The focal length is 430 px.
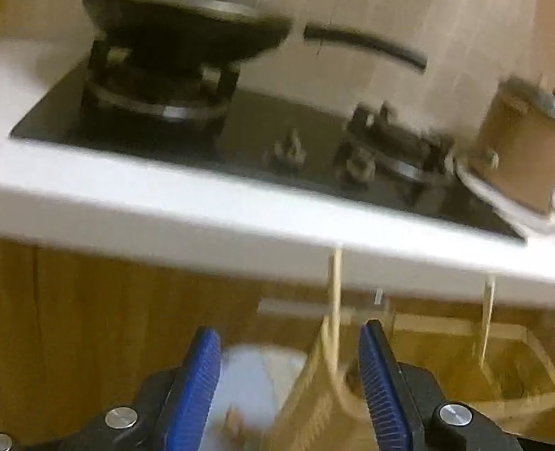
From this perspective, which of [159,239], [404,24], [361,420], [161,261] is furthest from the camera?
[404,24]

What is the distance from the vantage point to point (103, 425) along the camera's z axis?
0.07m

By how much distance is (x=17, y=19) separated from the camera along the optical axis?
687 mm

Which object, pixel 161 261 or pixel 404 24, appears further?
pixel 404 24

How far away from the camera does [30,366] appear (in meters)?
0.43

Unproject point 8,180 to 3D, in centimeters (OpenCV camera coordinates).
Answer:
(-22.5, -3.8, 30.5)

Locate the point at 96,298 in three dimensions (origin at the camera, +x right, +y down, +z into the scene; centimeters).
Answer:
(-18.2, 7.3, 39.9)

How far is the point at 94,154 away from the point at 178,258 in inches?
5.34

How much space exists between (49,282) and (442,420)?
1.308 feet

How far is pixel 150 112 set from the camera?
1.684 ft

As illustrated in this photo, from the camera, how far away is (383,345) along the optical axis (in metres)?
0.10

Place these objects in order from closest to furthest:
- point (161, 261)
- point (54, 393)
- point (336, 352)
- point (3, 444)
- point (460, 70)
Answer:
point (3, 444) < point (336, 352) < point (161, 261) < point (54, 393) < point (460, 70)

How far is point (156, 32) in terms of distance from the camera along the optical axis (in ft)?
1.50

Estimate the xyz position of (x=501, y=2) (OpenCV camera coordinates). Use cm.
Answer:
(56.5, -57.3, 87.3)

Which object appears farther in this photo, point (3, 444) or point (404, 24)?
point (404, 24)

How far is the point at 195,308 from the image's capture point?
0.43 meters

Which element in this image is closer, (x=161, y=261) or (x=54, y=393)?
(x=161, y=261)

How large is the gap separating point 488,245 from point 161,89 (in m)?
0.50

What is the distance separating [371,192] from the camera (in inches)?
20.93

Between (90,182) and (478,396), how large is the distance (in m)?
0.36

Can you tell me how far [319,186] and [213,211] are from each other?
0.519 feet

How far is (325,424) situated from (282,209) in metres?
0.24

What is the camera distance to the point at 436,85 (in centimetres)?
97.7
